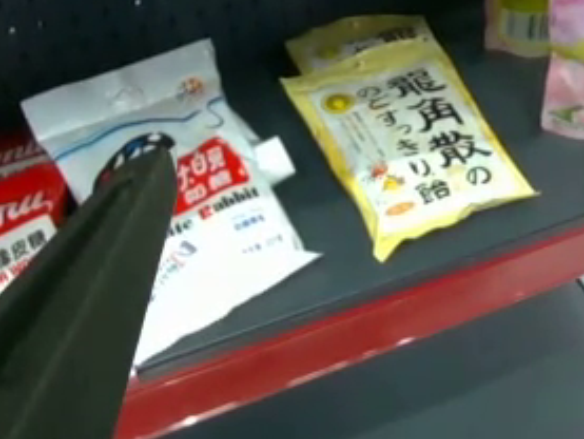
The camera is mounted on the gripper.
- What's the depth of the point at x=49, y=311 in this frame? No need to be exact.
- Around 9 cm.
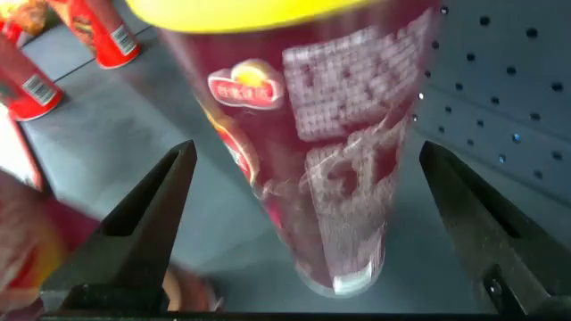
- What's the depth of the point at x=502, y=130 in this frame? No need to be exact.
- Around 21 cm.
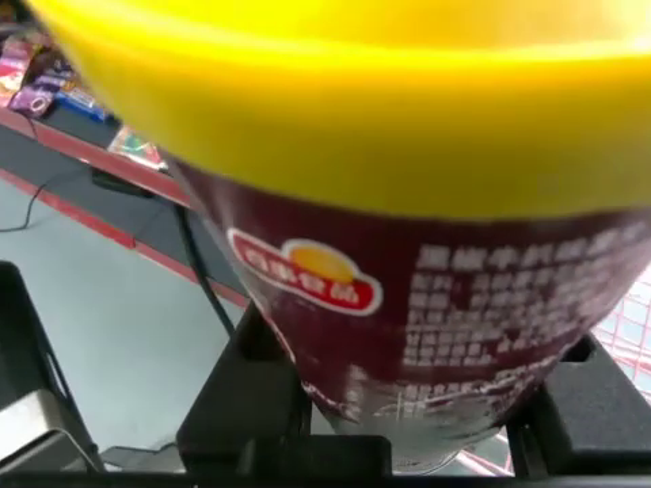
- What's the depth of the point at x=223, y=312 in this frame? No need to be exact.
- Around 113 cm.
